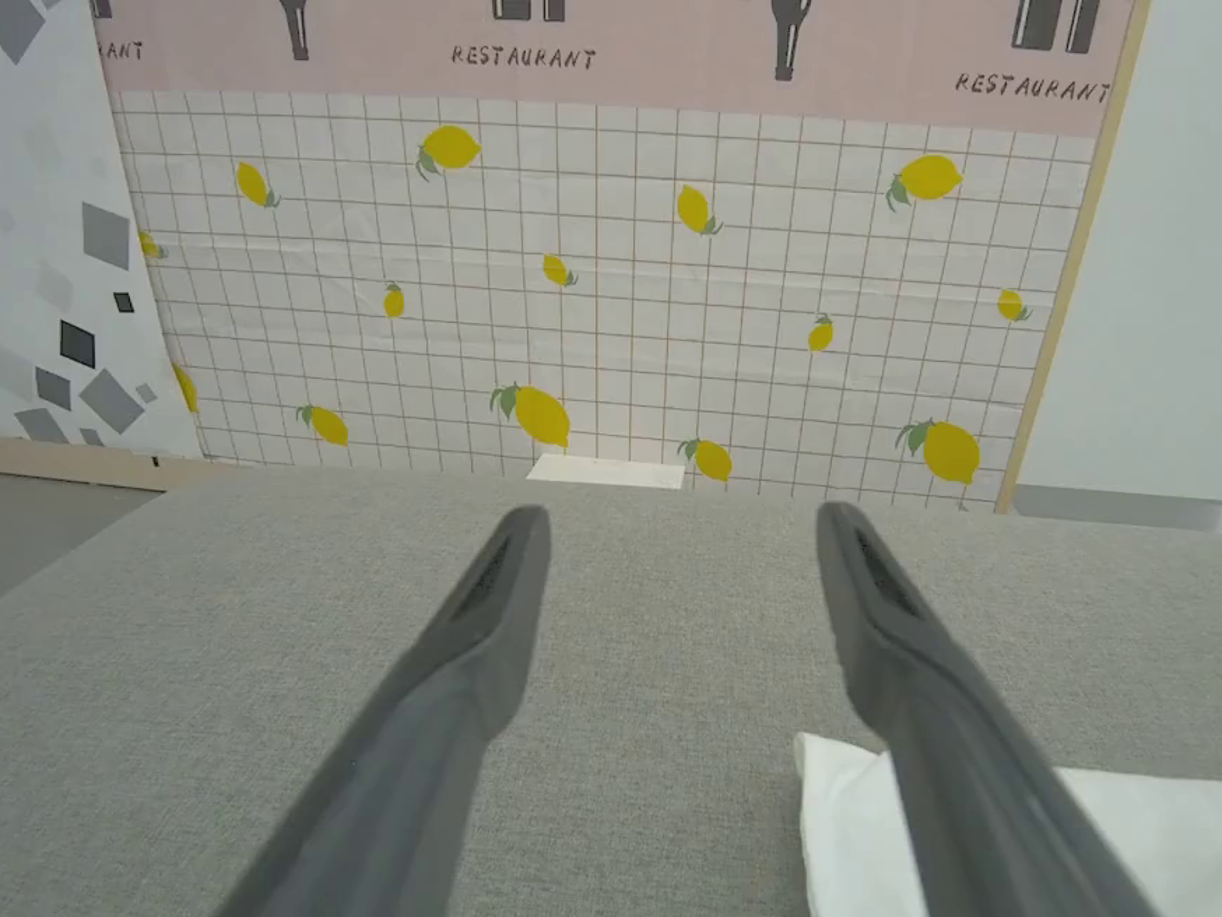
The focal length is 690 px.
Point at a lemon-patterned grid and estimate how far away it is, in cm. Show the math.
Position in the image: (365, 298)
Endpoints: (153, 267), (1045, 323)
Span in pixels = √((1045 − 153)² + (323 − 267)²) = 894 px
True span ≈ 124.6 cm
Distance from the camera = focal length × true span ÷ span in pixels = 690 × 124.6 ÷ 894 = 96.2 cm
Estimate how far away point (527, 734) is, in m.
0.29
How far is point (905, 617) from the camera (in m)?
0.10
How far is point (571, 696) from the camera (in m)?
0.31
